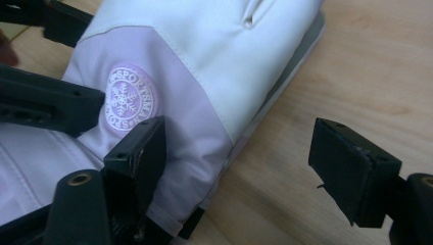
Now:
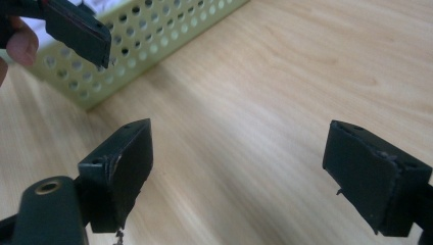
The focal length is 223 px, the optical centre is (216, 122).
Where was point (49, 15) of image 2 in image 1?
moved
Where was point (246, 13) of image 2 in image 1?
out of view
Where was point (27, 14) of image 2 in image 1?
moved
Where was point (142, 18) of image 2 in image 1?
out of view
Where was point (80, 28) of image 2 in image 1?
moved
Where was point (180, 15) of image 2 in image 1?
out of view
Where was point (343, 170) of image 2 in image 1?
on the gripper
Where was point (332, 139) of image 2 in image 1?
on the gripper
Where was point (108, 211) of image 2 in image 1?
on the gripper
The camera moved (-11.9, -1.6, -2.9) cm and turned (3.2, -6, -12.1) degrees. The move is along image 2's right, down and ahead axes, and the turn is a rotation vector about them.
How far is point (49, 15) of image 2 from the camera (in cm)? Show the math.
Match in image 1: it moved, so can't triangulate
Depth ≈ 12.5 cm
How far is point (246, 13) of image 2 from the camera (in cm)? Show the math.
Match in image 1: out of view, so can't triangulate
Depth ≈ 29.5 cm
